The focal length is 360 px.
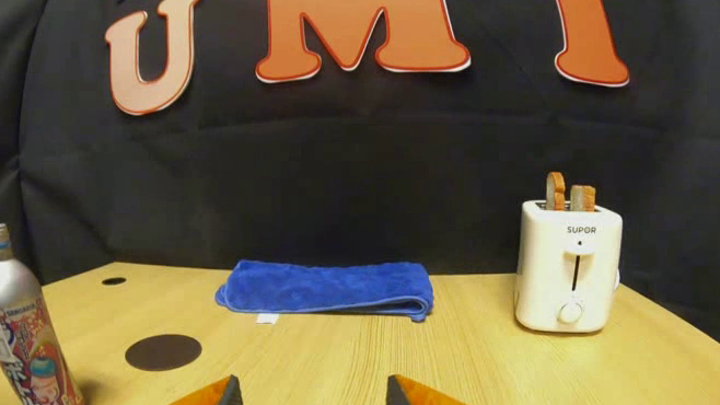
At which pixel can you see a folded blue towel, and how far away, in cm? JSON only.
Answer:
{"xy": [323, 287], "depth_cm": 51.4}

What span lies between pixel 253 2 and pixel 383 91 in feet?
1.07

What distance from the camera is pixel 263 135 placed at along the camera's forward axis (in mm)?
581

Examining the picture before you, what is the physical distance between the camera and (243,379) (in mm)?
298

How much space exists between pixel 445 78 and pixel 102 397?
0.66 m

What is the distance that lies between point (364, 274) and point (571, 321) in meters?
0.33

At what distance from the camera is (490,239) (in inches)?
22.12

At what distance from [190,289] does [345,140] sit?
0.40 m

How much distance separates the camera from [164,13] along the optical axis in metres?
0.58

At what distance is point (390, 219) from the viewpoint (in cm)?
58.2

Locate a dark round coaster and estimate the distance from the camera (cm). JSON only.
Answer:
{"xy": [164, 350], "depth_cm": 33.8}

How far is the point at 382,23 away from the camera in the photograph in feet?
1.71

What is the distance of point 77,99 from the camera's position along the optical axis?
640 millimetres

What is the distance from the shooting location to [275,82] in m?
0.56

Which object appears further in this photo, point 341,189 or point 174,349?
point 341,189

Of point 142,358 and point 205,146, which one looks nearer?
point 142,358

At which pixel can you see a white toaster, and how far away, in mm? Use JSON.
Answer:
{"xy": [569, 265], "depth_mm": 331}

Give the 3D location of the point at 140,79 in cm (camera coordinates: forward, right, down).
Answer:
(60.4, -45.6, -31.7)

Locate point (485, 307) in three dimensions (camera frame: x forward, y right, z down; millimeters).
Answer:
(455, 182, 162)

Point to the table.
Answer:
(647, 386)

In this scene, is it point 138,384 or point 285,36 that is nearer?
point 138,384
